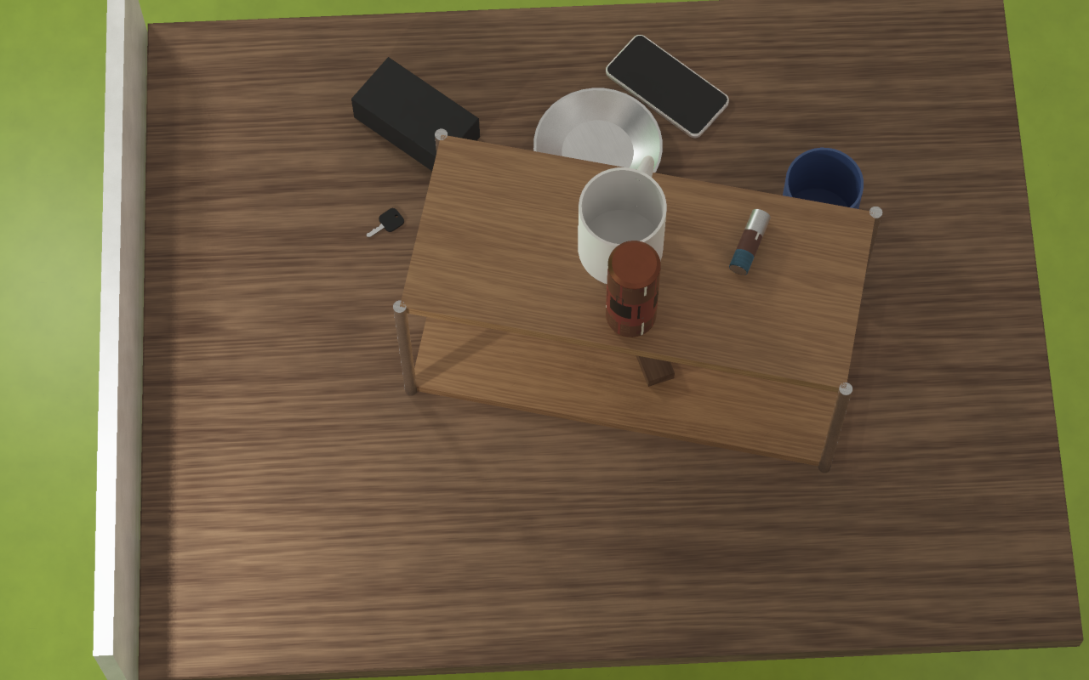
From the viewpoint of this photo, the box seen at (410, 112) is 3.10 m away.
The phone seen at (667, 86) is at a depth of 3.16 m.
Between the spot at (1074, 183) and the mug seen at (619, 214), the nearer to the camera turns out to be the mug seen at (619, 214).
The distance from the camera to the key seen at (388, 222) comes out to 3.10 m.
